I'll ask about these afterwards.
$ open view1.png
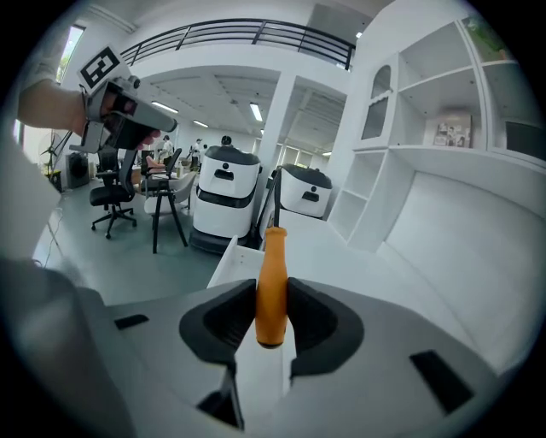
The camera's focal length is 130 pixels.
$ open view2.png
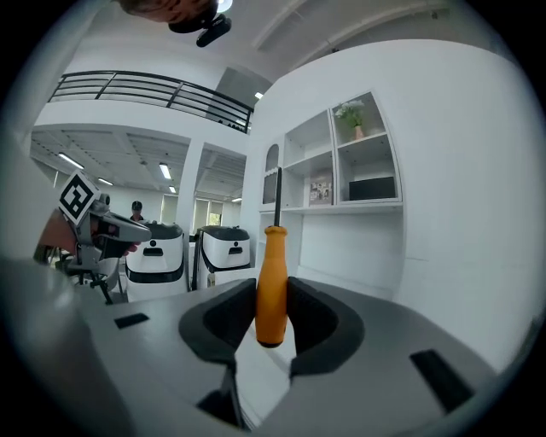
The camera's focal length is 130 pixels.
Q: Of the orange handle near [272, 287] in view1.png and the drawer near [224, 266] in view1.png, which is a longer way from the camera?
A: the drawer
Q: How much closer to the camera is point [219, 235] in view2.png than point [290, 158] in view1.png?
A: 294.9 cm
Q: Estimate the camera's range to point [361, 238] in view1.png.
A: approximately 57.0 cm
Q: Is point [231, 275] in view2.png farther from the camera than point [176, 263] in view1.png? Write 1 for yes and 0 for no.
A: 0
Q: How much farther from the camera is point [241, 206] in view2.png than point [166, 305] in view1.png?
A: 199.0 cm
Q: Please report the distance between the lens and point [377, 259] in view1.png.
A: approximately 52.5 cm
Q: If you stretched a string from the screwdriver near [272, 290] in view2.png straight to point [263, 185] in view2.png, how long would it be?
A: approximately 105.1 cm
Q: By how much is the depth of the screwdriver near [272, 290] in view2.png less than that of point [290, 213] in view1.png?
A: 72.3 cm
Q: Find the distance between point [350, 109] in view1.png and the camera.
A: approximately 114.0 cm
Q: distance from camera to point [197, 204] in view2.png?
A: approximately 592.6 cm
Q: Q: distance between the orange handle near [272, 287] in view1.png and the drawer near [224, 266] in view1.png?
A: approximately 27.7 cm
